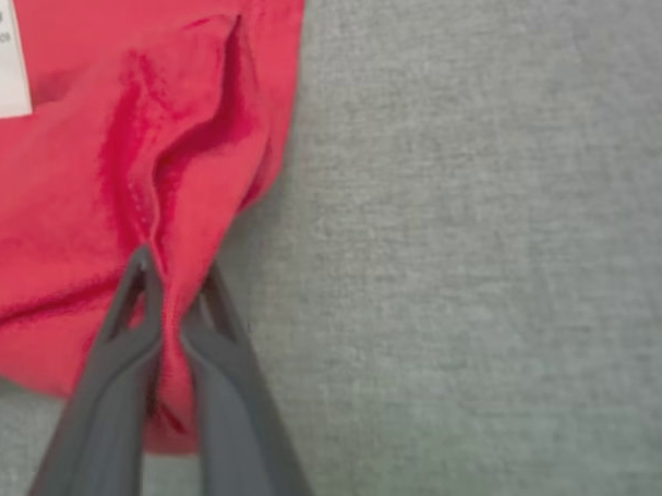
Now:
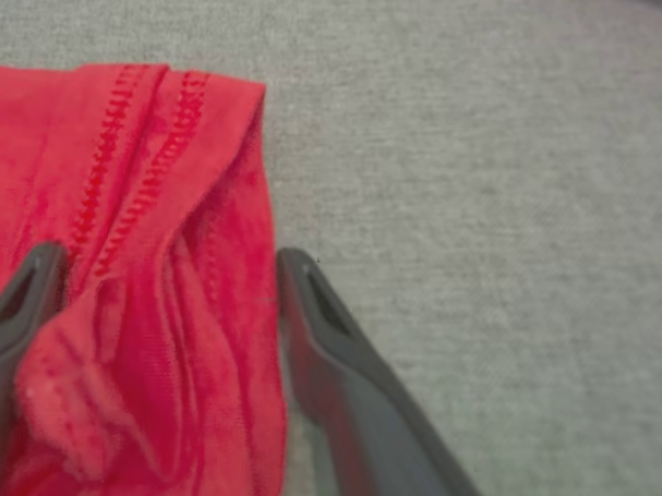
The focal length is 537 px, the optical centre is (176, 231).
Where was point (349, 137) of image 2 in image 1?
out of view
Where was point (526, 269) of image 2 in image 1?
[542, 2]
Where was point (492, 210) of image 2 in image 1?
out of view
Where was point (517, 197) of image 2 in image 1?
out of view
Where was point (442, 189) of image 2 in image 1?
out of view
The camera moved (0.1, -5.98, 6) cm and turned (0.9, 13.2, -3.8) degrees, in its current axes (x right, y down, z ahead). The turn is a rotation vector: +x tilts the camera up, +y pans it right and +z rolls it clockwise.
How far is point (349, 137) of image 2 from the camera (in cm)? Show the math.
Same point in image 1: out of view, so can't triangulate
Depth by eye ≈ 11.7 cm
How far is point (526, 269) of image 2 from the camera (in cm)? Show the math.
Same point in image 1: (542, 2)
Lens distortion: too large to triangulate
Depth by eye ≈ 9.8 cm
